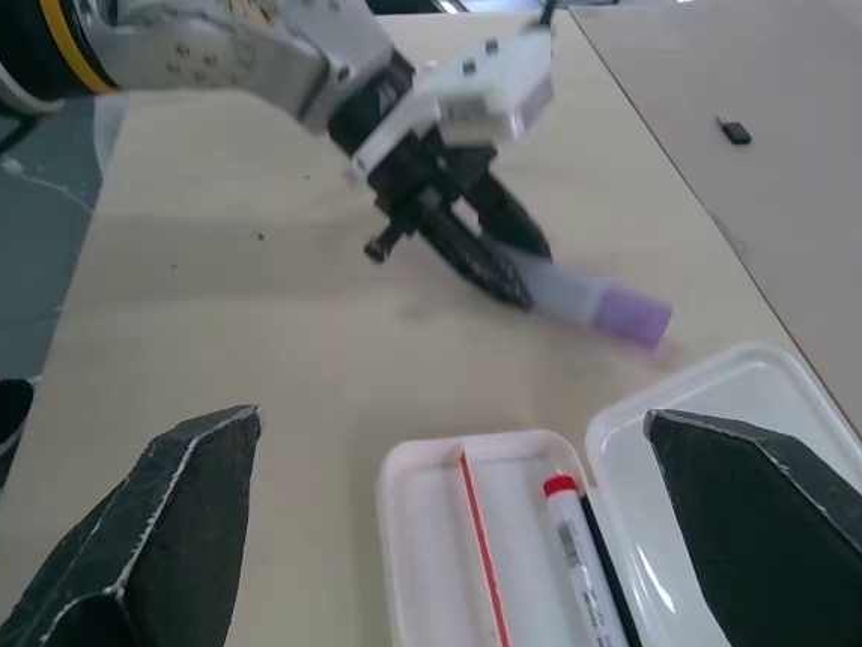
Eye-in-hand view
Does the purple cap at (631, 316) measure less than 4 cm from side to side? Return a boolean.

True

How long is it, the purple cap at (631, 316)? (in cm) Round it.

3 cm.

